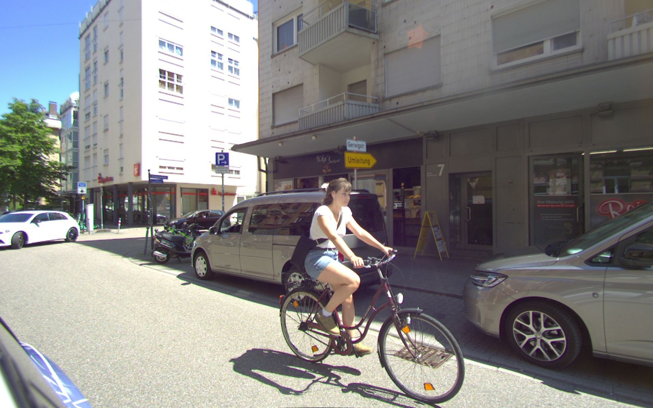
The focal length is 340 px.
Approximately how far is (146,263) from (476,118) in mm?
9559

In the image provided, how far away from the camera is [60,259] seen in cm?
1013

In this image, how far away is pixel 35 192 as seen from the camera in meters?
34.9

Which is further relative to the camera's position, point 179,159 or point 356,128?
point 179,159

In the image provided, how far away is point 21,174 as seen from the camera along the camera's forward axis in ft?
112

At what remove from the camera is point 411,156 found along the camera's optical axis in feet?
32.6

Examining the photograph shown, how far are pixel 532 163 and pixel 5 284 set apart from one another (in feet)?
37.7

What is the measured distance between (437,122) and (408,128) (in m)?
0.82

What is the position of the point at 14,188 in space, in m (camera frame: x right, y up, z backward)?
(-30.57, 1.41, -33.80)

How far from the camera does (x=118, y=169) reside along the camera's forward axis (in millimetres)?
25959

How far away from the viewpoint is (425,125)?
29.5 feet

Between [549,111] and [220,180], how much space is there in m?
23.4

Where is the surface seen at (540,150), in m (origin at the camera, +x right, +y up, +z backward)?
(5.02, 1.16, -7.77)

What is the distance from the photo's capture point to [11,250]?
12606 mm

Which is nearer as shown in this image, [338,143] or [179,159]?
[338,143]

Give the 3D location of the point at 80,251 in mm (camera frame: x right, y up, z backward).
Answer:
(-8744, -1716, -12306)

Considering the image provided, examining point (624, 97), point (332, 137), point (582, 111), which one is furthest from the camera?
point (332, 137)

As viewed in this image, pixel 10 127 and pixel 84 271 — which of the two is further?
pixel 10 127

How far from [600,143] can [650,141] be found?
752 millimetres

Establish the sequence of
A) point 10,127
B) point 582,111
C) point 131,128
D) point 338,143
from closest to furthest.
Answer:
point 582,111 < point 338,143 < point 131,128 < point 10,127

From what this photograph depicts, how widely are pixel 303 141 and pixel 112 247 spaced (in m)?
8.90

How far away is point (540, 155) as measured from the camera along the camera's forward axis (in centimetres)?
779

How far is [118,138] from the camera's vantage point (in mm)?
26000
